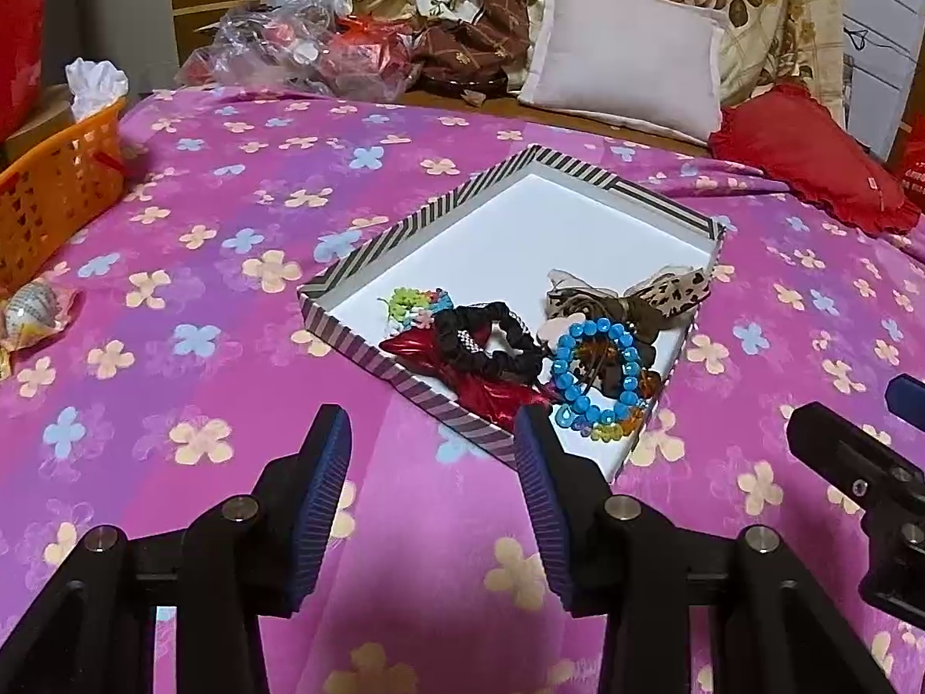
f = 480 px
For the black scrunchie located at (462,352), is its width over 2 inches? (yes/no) yes
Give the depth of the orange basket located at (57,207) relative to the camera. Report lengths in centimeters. I'd estimate 38 centimeters.
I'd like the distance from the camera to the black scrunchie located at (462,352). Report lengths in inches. 11 inches from the camera.
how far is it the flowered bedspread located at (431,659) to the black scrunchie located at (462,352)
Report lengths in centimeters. Estimated: 17 centimeters.
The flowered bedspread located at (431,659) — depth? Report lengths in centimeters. The flowered bedspread located at (431,659) sits about 17 centimeters away.
